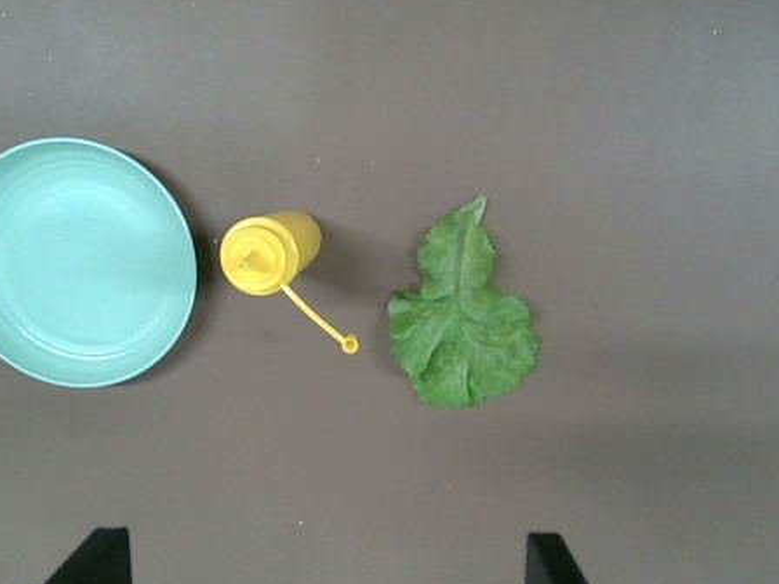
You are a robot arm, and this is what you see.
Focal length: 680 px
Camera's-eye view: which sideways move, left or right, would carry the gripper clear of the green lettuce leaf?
Left.
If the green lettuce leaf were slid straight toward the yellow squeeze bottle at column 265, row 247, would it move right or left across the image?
Left.
